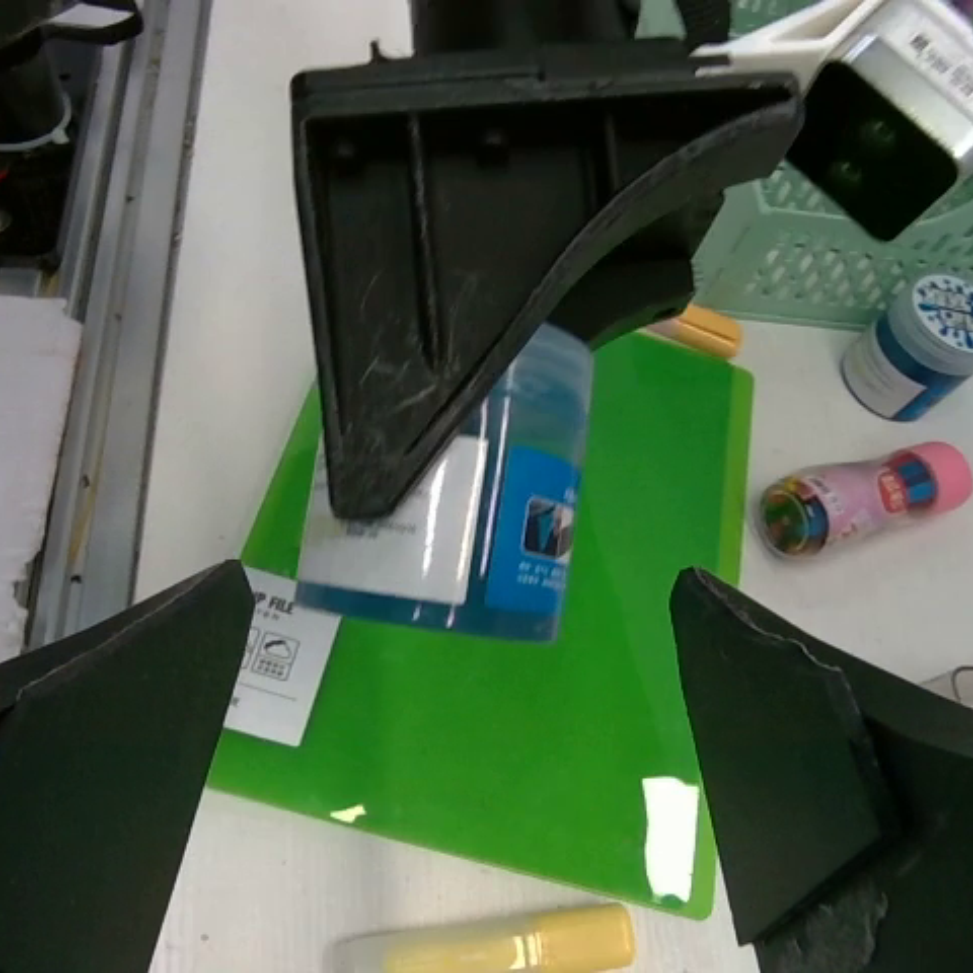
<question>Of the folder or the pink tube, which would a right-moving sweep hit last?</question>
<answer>the pink tube</answer>
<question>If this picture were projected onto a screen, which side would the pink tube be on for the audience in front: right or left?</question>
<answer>right</answer>
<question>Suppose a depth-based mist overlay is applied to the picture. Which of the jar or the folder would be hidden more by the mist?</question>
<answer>the folder</answer>
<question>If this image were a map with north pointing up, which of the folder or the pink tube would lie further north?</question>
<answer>the pink tube</answer>
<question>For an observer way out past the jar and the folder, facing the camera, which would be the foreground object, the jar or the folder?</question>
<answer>the folder</answer>
